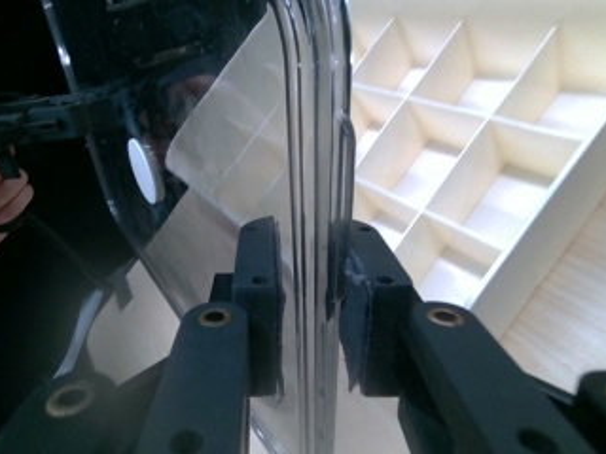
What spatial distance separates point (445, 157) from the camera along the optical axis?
0.948 ft

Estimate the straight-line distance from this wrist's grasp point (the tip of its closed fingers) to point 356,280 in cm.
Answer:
3.1

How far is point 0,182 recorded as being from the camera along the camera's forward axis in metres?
0.33

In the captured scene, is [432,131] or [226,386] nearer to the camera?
[226,386]

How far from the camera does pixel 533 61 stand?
234 mm

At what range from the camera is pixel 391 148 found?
0.926 ft

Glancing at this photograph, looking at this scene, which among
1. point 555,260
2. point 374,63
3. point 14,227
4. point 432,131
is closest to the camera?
point 555,260

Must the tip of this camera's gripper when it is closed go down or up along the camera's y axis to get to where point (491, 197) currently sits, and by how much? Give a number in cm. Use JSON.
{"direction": "up", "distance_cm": 2.4}

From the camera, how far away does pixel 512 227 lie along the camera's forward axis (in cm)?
24.7

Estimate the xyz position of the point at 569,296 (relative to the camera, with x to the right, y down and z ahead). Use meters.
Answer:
(0.134, 0.035, 0.220)

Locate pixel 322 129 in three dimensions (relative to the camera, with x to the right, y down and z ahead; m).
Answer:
(0.004, -0.018, 0.076)

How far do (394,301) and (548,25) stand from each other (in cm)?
23.6

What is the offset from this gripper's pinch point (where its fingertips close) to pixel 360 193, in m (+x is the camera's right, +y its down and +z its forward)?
(0.039, -0.028, 0.169)

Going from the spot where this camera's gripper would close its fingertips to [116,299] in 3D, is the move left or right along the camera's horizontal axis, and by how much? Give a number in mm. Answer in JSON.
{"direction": "left", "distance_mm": 208}

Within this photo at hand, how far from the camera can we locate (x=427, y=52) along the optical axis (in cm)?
32.2

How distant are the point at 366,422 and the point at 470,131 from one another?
184mm

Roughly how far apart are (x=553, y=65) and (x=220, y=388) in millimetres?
273

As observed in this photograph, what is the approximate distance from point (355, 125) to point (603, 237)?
7.11 inches

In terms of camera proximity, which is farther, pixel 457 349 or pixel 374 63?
pixel 374 63

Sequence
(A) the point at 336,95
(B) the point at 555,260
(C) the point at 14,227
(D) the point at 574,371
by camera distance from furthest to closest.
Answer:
(C) the point at 14,227 > (B) the point at 555,260 > (D) the point at 574,371 > (A) the point at 336,95

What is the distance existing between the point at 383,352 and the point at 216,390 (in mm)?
37

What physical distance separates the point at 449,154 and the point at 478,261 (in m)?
0.08

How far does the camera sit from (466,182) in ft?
0.81

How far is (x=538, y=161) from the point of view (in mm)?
239

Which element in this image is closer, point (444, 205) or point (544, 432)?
point (544, 432)

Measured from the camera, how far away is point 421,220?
0.23 meters

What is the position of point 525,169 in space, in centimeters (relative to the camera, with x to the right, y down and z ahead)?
(13.1, -3.4, 25.5)
